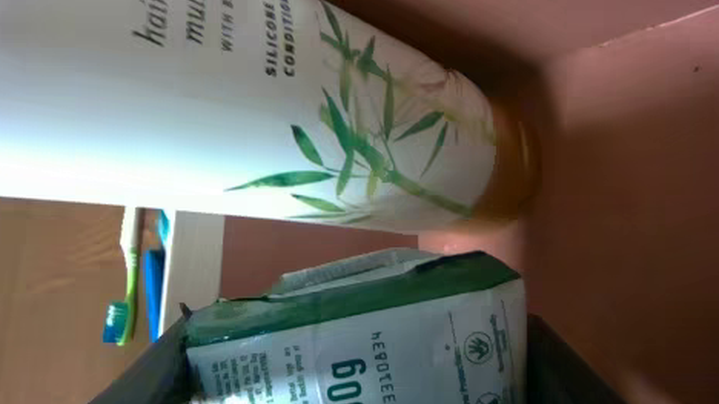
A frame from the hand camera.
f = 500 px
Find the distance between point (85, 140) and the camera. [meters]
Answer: Roughly 0.072 m from the viewpoint.
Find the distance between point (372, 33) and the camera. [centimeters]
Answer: That's 11.0 cm.
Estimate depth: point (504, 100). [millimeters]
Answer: About 160 mm.
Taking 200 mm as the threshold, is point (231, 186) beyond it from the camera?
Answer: No.
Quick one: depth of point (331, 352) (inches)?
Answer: Looks like 2.8 in.
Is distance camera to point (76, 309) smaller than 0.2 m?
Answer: No.
